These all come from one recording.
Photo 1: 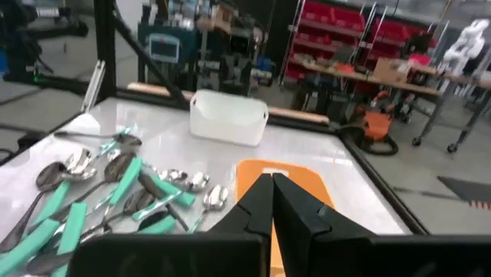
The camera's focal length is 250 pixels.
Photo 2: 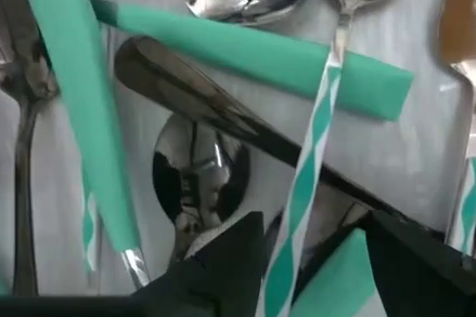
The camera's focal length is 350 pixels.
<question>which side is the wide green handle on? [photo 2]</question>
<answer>right</answer>
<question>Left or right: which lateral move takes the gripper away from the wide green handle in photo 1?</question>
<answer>right</answer>
